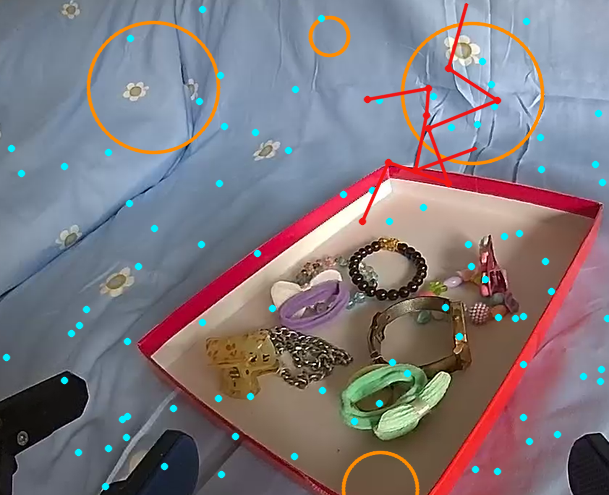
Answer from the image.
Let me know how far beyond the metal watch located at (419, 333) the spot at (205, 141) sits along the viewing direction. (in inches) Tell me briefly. Just about 21.7in.
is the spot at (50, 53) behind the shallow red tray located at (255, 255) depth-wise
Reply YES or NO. YES
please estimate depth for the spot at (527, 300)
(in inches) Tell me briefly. Depth: 9.8in.
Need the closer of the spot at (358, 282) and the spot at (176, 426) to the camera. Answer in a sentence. It looks like the spot at (176, 426) is nearer.
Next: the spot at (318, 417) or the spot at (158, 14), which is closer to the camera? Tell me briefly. Should be the spot at (318, 417).
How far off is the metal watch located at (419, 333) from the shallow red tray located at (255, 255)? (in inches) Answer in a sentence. I get 5.5in.
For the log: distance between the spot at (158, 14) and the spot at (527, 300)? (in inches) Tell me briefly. Best guess: 35.7in.
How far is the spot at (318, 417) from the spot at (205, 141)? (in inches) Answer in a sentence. That's roughly 26.7in.
